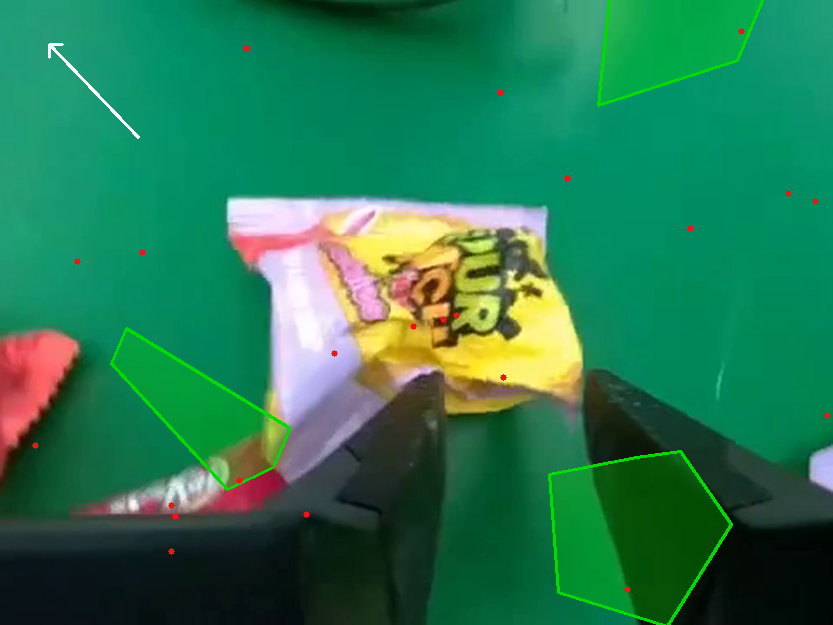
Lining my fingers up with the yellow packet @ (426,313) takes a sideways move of 16 millimeters to the left.
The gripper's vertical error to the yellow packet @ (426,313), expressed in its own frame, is 19 millimeters up.
